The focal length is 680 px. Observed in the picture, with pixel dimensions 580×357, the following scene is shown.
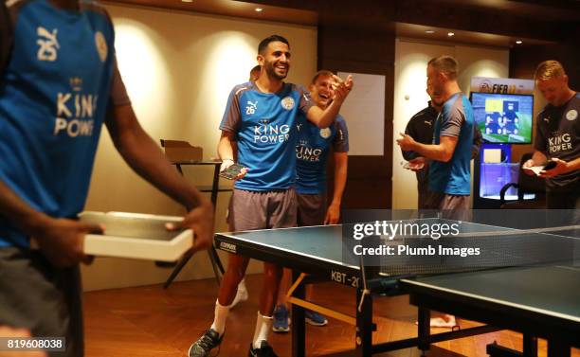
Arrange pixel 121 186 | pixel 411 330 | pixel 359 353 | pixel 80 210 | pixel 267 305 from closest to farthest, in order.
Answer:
1. pixel 80 210
2. pixel 359 353
3. pixel 267 305
4. pixel 411 330
5. pixel 121 186

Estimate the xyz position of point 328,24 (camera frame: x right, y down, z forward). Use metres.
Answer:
(0.39, -1.58, 7.00)

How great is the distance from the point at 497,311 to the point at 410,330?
9.27ft

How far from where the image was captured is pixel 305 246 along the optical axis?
3143 millimetres

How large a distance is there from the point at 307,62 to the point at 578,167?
3.24 m

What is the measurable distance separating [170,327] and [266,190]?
4.67 ft

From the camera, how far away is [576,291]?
2.29 metres

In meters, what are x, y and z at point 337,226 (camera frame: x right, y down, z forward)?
(0.27, 0.28, 3.89)

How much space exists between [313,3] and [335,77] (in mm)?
1578

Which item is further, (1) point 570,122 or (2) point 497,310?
(1) point 570,122

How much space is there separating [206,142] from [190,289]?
1391mm

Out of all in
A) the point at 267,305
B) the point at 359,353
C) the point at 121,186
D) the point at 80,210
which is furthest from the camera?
the point at 121,186

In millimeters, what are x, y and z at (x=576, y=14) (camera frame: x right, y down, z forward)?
(3386, -1936, 8070)

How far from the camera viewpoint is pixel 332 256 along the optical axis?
2912mm

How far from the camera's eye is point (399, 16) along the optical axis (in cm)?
700

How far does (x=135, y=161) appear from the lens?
5.08 feet

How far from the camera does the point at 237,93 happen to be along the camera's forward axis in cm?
420

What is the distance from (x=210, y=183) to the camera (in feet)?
21.4

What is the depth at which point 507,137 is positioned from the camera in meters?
8.38

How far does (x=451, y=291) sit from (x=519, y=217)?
62.3 inches

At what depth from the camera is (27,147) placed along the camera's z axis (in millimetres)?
1257

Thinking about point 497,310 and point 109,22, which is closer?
point 109,22
